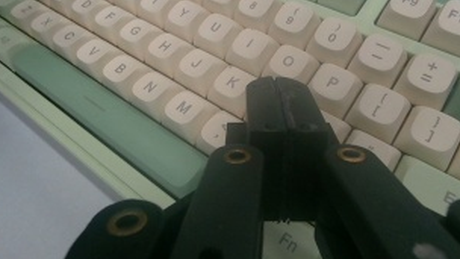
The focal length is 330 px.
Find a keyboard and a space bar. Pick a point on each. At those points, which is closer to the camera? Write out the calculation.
Keyboard: at (123, 40), depth ≈ 15.0 cm
Space bar: at (156, 152), depth ≈ 12.1 cm
Compare the depths: 12.1 < 15.0
Closer: space bar
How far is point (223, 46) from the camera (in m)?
0.140
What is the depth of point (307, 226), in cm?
9.6
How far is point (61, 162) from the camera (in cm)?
15.3
